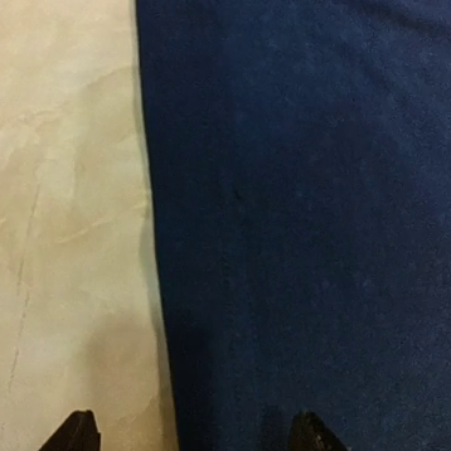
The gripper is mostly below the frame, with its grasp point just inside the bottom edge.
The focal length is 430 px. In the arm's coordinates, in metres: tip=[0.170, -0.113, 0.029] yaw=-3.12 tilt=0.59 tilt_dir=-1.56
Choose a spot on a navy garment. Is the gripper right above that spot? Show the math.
Navy garment: at (369, 87)
Where the gripper would land: (192, 405)
Error right in the image: about 0.059 m
Error up in the image: about 0.101 m
Image right, in the arm's axes = (cos(yaw), sin(yaw)) = (cos(-3.12), sin(-3.12)) = (-1.000, -0.022)
Image up, in the arm's axes = (-sin(yaw), cos(yaw)) = (0.022, -1.000)
Move = error right * image right + error up * image up = 0.059 * (-1.000, -0.022) + 0.101 * (0.022, -1.000) = (-0.057, -0.102) m
Goal = tip + move = (0.170, -0.113) + (-0.057, -0.102) = (0.113, -0.215) m
Distance to move = sqrt((-0.057)^2 + (-0.102)^2) = 0.117 m
Lined up (within 0.02 m)? 0.117 >= 0.02, so no
